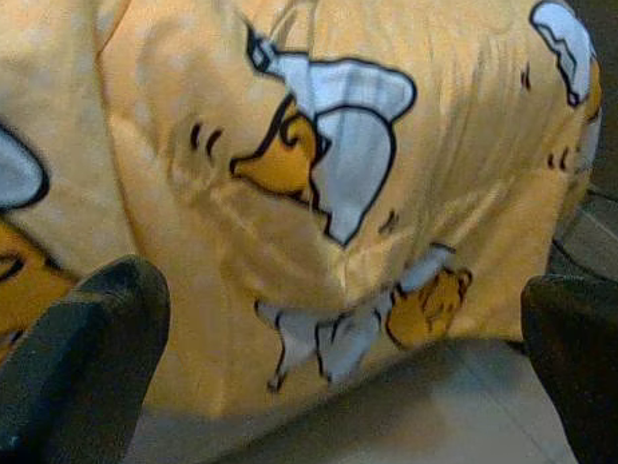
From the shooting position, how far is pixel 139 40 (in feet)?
1.102

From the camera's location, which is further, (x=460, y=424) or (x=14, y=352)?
(x=460, y=424)

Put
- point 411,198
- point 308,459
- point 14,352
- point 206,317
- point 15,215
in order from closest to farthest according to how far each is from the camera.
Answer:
point 14,352 → point 15,215 → point 206,317 → point 411,198 → point 308,459

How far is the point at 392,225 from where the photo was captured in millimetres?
498

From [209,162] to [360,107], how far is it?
144 mm

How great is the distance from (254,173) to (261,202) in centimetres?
2.5

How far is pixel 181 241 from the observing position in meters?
0.380

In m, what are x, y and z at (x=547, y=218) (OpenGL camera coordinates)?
(0.290, 0.016, -0.661)

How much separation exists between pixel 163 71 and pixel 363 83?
0.573 ft

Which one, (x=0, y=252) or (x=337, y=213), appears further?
(x=337, y=213)

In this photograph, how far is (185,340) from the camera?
418 mm

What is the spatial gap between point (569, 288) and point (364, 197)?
38.2cm

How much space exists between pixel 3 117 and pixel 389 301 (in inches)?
16.85

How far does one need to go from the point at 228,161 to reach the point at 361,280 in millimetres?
183

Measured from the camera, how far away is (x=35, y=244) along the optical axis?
0.325 m

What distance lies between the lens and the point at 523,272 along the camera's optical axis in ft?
2.272

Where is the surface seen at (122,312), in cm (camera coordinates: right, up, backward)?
(-2.7, -1.2, -7.9)

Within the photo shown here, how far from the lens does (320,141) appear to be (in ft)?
1.398

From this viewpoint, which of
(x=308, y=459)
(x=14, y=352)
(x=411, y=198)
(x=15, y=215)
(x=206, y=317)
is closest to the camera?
(x=14, y=352)

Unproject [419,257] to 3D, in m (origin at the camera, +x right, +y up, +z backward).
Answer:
(0.119, -0.027, -0.586)

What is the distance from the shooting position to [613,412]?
7.6 cm

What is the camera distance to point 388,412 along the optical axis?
876mm

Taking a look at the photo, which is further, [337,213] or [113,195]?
[337,213]
